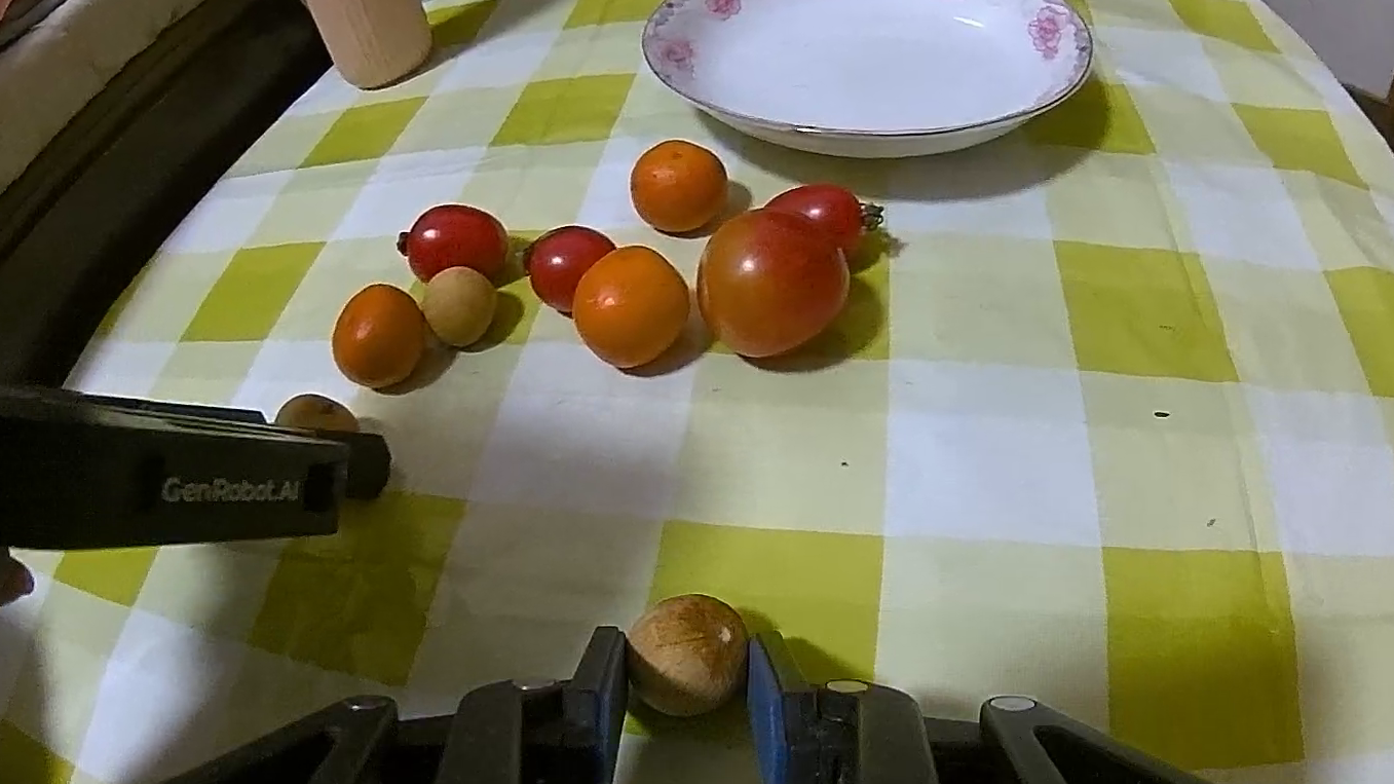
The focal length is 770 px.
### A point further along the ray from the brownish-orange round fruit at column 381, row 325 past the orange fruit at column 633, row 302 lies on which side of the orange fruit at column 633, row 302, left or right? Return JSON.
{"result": "right"}

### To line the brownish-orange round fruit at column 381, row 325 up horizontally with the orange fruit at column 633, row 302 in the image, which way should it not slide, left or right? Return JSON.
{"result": "left"}

